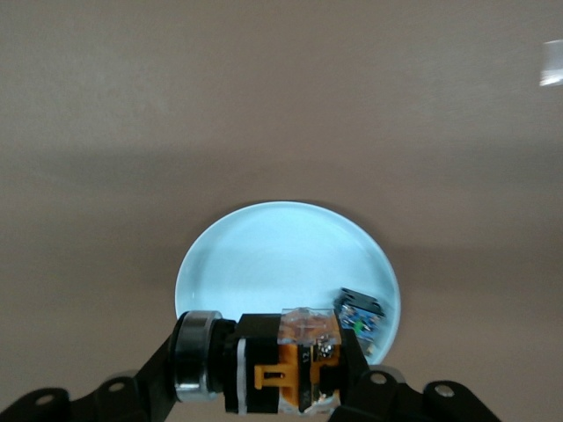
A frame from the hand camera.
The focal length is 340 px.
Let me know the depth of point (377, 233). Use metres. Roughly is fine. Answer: roughly 0.27 metres
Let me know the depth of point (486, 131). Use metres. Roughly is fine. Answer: roughly 0.25 metres
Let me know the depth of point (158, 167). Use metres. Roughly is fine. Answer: roughly 0.27 metres
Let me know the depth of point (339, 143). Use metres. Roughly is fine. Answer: roughly 0.26 metres
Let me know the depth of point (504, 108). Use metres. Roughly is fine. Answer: roughly 0.25 metres
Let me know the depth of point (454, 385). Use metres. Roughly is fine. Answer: roughly 0.10 metres
